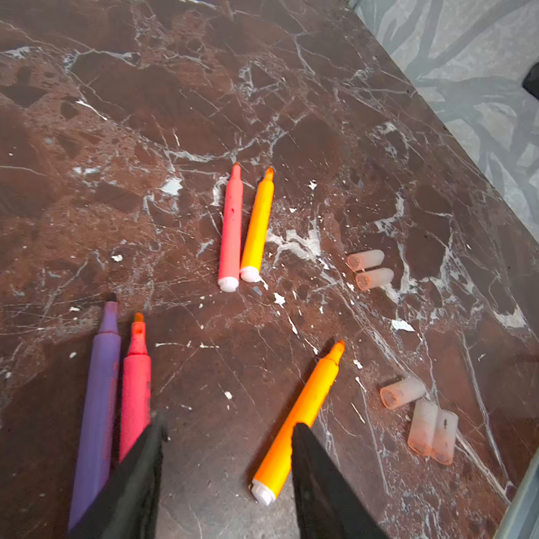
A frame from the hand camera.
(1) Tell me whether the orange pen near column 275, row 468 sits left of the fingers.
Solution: No
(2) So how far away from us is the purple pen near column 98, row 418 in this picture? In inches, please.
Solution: 6.1
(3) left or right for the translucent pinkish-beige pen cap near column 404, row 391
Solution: right
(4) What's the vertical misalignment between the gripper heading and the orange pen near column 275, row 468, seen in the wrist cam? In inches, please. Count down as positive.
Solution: 3.6
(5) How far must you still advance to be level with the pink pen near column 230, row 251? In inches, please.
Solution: 5.9
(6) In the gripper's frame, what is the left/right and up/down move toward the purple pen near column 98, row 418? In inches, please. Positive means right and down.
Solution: -2.5, 1.8
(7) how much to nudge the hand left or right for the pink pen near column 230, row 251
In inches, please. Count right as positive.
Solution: 0.2
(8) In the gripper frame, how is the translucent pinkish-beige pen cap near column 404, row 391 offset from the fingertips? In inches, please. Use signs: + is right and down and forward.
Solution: 5.5, 3.9, 4.3
